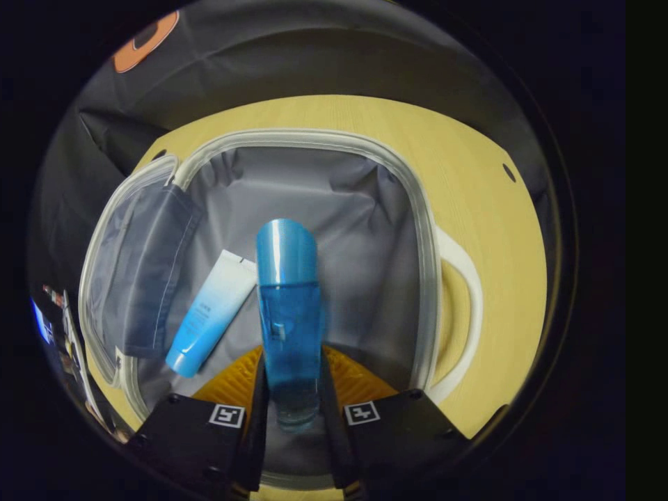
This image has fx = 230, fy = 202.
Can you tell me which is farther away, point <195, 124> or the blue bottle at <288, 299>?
It would be point <195, 124>.
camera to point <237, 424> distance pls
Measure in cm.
I'd say 5.3 centimeters.
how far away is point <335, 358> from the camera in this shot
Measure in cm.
I'd estimate 11.9 centimeters.
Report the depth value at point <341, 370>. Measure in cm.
Maybe 10.6 centimeters.
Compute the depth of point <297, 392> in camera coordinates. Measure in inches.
The camera is 4.1 inches from point <297, 392>.
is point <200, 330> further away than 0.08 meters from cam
Yes.
